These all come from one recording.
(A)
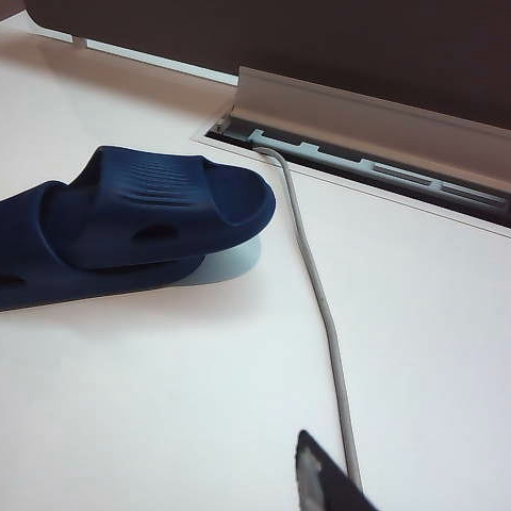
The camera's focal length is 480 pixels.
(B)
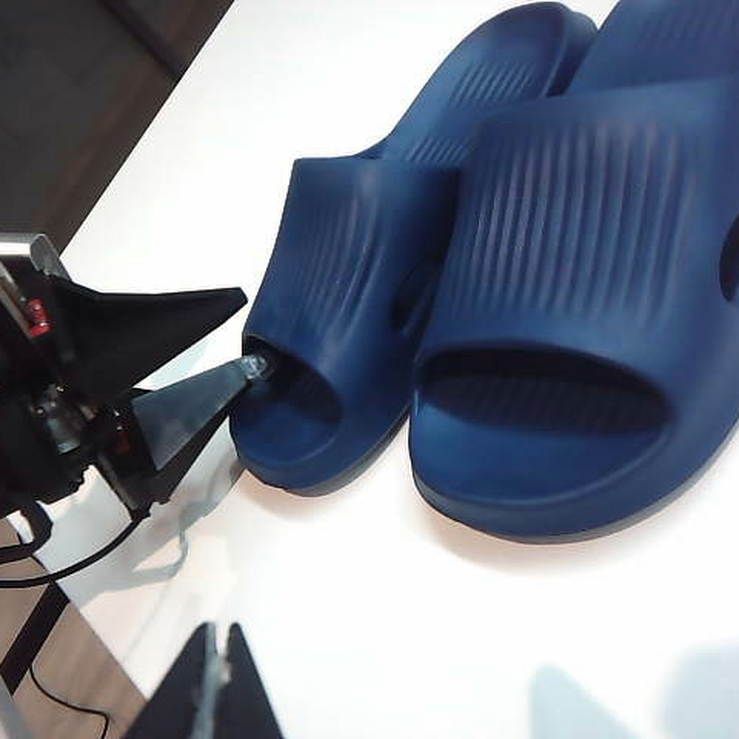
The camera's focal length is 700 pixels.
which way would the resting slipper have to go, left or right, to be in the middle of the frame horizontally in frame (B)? left
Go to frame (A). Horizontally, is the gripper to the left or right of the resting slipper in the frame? right
